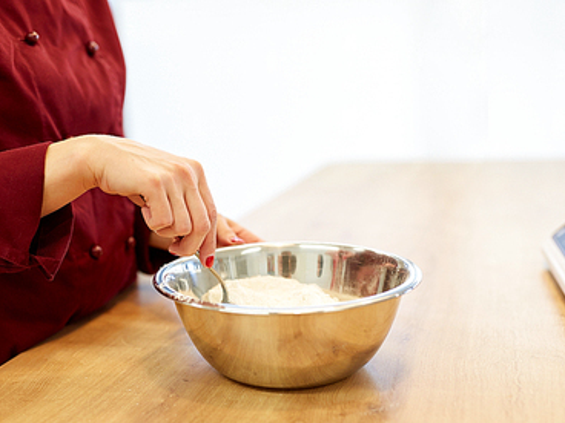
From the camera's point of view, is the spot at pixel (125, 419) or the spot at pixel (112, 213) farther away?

spot at pixel (112, 213)

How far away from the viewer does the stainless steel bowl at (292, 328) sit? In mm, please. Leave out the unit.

928

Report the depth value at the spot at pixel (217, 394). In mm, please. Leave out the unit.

975

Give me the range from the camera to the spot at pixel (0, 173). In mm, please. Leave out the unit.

975

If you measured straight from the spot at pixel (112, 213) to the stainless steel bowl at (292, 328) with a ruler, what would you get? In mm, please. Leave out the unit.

400

